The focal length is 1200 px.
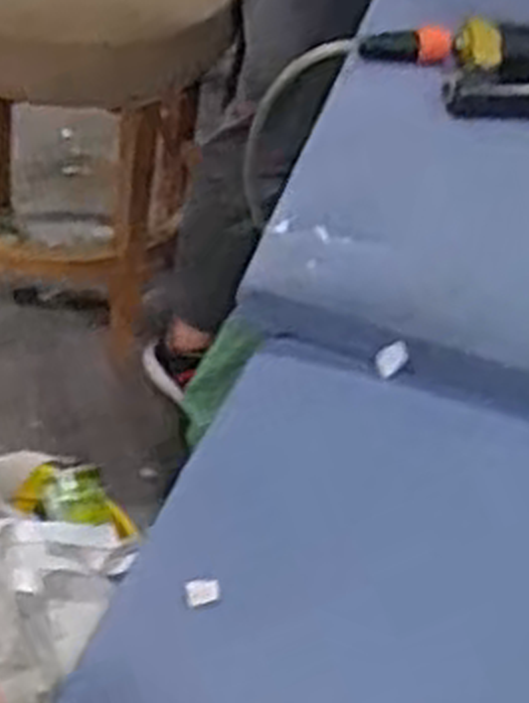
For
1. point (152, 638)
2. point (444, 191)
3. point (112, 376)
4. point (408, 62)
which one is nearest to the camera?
point (152, 638)

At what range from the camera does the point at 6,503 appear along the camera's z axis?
1.200 meters

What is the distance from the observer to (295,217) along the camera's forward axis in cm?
88.5

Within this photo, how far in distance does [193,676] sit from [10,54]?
97.6cm

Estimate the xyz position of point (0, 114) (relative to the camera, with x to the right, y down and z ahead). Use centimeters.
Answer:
(-47.3, -42.4, 217.5)

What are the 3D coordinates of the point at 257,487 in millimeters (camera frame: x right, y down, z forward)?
(-4, 85, 743)

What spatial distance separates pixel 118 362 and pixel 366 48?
0.849 m

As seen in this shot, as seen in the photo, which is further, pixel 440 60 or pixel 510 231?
pixel 440 60

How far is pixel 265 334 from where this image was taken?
845 mm

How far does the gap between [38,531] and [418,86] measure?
1.684ft

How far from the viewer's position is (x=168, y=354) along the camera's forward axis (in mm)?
1695

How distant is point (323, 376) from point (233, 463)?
10.1 centimetres

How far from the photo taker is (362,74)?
1.012 metres

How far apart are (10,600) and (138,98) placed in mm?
681

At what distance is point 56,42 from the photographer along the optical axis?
1.407m

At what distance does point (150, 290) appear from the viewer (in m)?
1.807

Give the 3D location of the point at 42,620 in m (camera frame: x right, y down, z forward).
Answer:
(-0.199, 0.242, 1.056)

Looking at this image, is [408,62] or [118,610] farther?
[408,62]

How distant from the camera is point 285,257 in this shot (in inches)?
34.02

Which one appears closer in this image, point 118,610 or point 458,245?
point 118,610

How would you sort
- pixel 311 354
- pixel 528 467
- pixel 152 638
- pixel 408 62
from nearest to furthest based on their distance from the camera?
pixel 152 638 → pixel 528 467 → pixel 311 354 → pixel 408 62

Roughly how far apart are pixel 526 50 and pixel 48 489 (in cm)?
57.5

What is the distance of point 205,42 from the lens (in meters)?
1.422
